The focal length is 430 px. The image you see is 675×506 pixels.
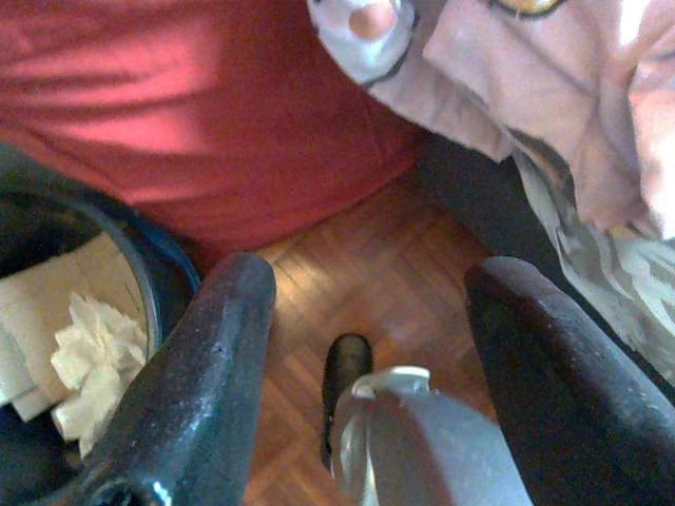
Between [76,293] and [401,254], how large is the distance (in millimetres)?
444

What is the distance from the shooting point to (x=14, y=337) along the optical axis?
0.495 m

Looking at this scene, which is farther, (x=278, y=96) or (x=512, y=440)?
(x=278, y=96)

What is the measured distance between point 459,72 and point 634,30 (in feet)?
0.304

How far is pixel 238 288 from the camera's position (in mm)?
80

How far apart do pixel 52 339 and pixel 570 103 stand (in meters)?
0.585

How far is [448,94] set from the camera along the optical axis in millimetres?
321

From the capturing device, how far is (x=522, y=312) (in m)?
0.076

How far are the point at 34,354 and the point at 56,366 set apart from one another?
3.0 centimetres

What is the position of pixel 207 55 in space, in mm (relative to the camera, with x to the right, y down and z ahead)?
(-84, -128, 274)

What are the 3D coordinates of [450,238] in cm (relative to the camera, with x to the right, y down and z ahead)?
(17.8, -2.1, 65.7)

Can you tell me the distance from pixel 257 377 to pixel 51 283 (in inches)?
21.55

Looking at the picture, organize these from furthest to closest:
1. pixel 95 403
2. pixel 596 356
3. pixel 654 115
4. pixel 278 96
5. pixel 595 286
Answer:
pixel 95 403
pixel 595 286
pixel 278 96
pixel 654 115
pixel 596 356

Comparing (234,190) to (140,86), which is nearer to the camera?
(140,86)

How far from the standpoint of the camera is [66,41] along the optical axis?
0.237 metres

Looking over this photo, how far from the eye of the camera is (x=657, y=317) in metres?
0.357

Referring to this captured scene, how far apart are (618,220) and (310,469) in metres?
0.542

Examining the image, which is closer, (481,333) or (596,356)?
(596,356)

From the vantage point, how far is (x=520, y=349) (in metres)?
0.077

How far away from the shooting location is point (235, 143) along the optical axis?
1.188 ft

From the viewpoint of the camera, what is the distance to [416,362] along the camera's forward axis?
64.0cm

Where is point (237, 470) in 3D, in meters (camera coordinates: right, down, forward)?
(-0.016, 0.035, 0.067)

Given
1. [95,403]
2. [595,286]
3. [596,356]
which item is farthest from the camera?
[95,403]
